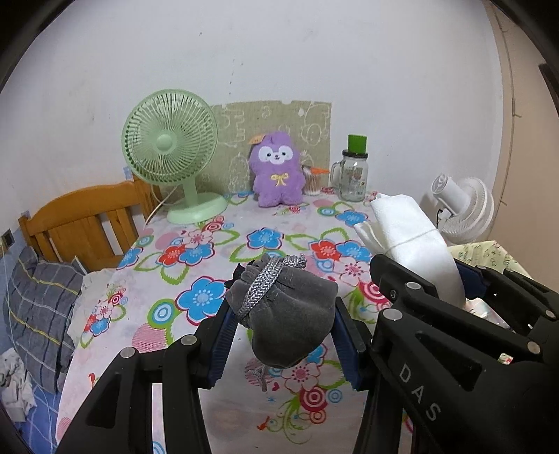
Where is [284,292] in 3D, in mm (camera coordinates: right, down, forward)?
(1, 23, 102)

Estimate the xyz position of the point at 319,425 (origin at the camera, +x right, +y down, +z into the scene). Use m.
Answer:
(0.036, 0.174, 0.150)

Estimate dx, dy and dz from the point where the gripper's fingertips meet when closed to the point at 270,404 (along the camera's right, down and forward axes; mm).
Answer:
(-11, 127, 41)

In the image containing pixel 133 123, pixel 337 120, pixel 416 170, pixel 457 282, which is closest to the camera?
pixel 457 282

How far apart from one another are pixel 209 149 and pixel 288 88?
322mm

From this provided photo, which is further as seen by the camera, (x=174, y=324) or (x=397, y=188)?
(x=397, y=188)

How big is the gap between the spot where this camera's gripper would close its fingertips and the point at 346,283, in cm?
21.1

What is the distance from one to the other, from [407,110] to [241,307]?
83.9 centimetres

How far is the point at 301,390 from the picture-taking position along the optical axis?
18.5cm

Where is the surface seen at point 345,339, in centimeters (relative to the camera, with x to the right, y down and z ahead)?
(2.6, 3.8, 7.7)

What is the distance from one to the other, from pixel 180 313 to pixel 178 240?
21.0 cm

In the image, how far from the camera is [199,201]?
55.5 centimetres

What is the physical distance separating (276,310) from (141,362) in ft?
0.207

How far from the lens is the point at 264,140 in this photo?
55.2 cm

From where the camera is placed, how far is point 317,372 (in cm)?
20.2

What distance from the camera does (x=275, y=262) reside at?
10.6cm

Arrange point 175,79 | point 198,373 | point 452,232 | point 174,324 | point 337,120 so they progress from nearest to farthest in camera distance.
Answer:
point 198,373
point 174,324
point 175,79
point 337,120
point 452,232

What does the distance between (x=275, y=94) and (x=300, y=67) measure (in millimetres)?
121

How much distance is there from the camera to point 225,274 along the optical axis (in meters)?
0.341

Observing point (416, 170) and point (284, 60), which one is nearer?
point (284, 60)

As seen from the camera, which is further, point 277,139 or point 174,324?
point 277,139

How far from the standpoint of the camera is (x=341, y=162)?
1.793 feet

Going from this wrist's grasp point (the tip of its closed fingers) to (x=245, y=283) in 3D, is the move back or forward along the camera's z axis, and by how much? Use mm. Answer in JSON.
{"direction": "back", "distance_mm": 30}

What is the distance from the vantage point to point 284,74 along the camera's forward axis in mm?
482

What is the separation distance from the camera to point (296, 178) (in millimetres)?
545

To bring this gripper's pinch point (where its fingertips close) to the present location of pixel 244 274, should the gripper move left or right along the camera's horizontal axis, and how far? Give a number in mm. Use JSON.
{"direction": "left", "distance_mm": 18}
